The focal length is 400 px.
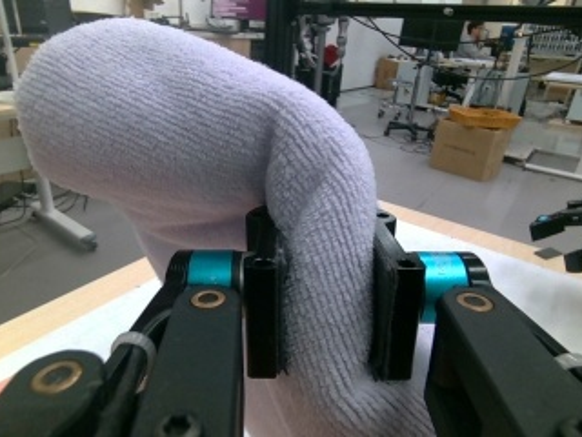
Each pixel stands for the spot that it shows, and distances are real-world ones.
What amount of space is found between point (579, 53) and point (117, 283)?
465.4 centimetres

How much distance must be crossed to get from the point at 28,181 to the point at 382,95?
4.47m

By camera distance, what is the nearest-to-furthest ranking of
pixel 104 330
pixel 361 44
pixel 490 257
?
pixel 104 330 → pixel 490 257 → pixel 361 44

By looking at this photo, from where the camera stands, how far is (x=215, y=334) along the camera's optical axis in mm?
60

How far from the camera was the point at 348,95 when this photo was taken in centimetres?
521.6

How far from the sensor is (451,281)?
0.264 ft

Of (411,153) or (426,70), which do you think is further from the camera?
(426,70)

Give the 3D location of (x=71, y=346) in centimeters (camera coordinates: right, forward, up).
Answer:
(-21.0, 36.9, -12.3)

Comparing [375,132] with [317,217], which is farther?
[375,132]

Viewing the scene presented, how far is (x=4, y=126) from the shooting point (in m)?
1.67

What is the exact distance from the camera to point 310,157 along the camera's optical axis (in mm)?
87

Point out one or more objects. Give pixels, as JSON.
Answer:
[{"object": "towel", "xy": [193, 144]}]

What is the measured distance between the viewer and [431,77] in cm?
422.9

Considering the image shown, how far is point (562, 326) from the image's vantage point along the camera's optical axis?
452mm

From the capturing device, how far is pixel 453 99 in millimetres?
4224

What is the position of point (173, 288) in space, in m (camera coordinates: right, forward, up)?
(-0.024, 0.078, -0.014)

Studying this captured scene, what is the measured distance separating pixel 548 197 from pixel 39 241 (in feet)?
9.66

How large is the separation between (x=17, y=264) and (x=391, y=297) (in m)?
1.86
